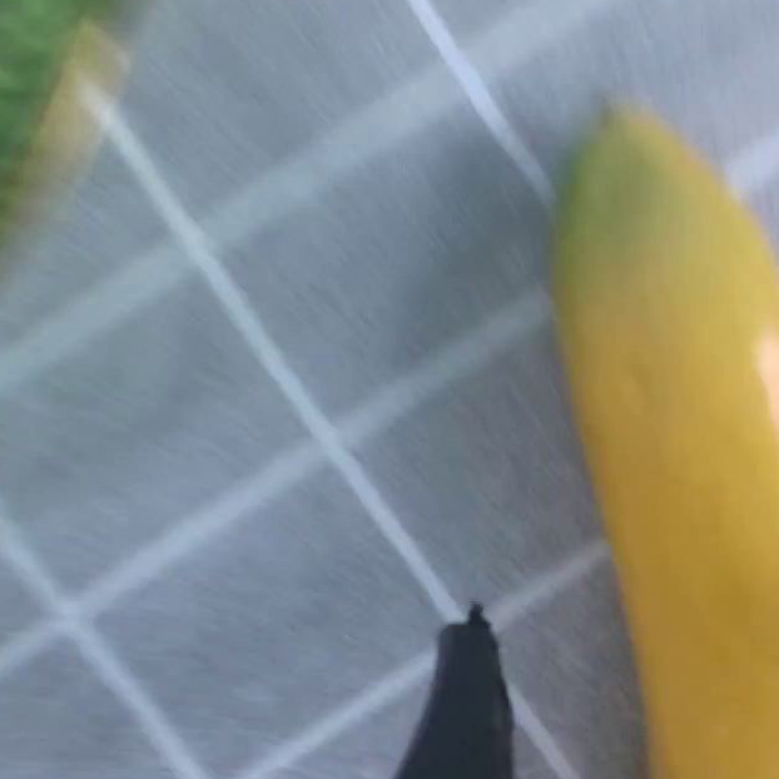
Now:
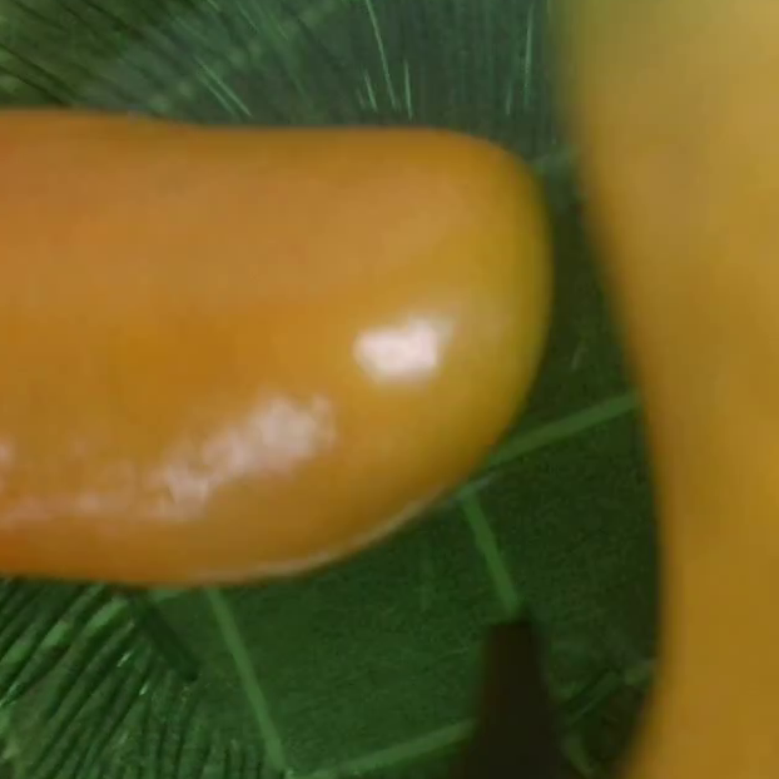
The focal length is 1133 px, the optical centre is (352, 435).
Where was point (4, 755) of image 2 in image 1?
out of view
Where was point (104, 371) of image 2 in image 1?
out of view
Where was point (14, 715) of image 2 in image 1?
out of view
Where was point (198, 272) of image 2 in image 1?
out of view
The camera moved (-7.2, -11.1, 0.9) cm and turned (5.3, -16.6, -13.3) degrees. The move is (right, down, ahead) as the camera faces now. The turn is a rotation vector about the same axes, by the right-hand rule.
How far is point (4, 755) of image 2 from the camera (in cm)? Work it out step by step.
Match in image 1: out of view, so can't triangulate
Depth by eye ~ 21.6 cm
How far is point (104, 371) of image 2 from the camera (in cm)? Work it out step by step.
Match in image 1: out of view, so can't triangulate
Depth by eye ~ 14.7 cm
